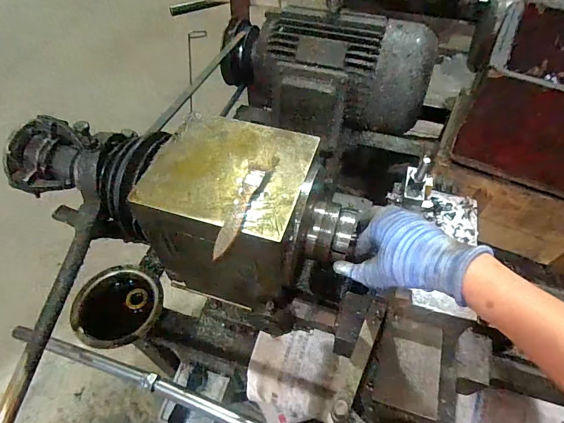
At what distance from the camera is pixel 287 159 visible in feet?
1.370

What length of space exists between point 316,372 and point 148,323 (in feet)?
0.868

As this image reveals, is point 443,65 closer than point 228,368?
No

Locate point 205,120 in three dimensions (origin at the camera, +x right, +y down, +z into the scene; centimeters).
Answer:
(-9.5, -11.3, 45.7)

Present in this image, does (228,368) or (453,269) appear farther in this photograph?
(228,368)

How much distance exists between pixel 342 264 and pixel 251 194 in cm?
12.0

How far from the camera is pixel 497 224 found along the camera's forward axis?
0.636 m

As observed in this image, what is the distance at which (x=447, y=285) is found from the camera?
0.313 meters

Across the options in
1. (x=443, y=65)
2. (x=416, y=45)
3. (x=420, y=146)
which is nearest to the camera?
(x=416, y=45)

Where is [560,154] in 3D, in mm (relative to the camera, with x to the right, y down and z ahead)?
(379, -77, 494)

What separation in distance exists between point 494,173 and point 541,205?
91 millimetres

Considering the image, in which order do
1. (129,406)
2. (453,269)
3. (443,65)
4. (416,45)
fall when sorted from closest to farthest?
(453,269) < (416,45) < (443,65) < (129,406)

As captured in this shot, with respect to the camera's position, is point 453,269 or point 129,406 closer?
point 453,269

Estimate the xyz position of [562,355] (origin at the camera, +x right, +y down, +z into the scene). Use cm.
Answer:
(20.4, 10.4, 26.4)

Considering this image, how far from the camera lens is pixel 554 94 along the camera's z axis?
447 mm

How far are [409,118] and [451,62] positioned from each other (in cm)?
60.3

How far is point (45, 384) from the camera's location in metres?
1.214

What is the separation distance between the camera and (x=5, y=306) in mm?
1466

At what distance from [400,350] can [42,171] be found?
519 mm

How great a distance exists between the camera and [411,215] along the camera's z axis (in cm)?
36.3

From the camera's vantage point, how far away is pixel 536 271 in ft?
2.177

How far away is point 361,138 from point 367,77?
0.294 meters

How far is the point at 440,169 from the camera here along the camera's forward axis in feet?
1.955
